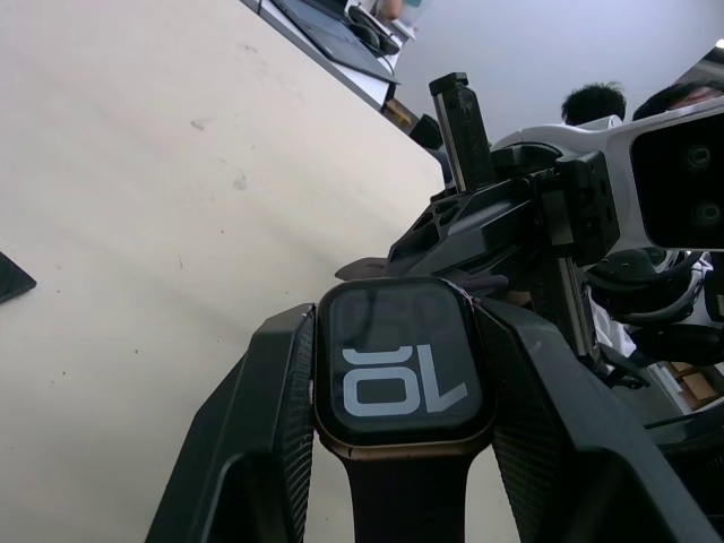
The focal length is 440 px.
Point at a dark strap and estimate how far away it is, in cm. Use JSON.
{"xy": [405, 500], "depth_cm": 8.3}
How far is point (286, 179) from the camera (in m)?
0.337
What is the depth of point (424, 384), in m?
0.083
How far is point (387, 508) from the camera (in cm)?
8.4
